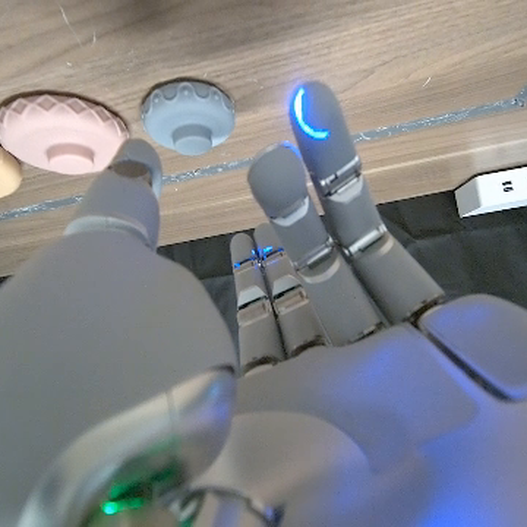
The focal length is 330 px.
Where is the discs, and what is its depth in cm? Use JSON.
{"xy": [57, 125], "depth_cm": 19.0}
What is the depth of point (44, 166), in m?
0.223
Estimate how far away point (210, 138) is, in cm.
21.4
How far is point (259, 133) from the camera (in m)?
0.266
